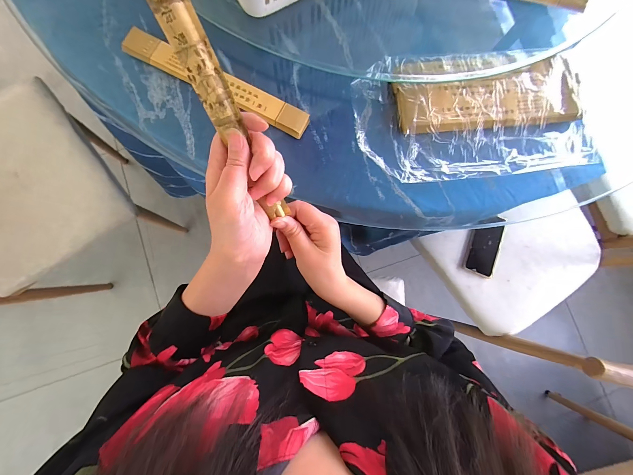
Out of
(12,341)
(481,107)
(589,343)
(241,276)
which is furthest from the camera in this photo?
(589,343)

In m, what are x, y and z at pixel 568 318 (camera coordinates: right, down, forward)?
(1.039, 0.333, 1.104)

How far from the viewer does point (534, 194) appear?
1.258ft

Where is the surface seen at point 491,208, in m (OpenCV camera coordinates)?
(0.247, -0.041, 0.379)

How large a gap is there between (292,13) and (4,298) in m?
0.84

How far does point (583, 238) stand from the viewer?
2.252ft

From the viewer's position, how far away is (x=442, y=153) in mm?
373

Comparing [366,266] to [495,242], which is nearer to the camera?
[495,242]

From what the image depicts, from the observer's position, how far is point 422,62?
0.37 metres

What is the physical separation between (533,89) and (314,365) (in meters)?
0.46

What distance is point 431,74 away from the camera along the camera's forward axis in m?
0.37

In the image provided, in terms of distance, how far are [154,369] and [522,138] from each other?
1.834 ft

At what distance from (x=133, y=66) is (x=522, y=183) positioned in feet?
1.86

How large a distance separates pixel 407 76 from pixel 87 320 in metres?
1.31

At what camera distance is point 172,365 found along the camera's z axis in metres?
0.30

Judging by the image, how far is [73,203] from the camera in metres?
0.64

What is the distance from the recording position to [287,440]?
0.17 m

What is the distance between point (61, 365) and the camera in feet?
3.26

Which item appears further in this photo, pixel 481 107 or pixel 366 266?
pixel 366 266

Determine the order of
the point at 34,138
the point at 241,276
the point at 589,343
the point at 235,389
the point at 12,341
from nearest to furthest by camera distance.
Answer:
the point at 235,389, the point at 241,276, the point at 34,138, the point at 12,341, the point at 589,343

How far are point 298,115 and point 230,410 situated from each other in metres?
0.34

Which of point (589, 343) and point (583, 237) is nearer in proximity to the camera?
point (583, 237)

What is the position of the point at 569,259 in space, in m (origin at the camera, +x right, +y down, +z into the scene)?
(0.646, 0.057, 0.683)
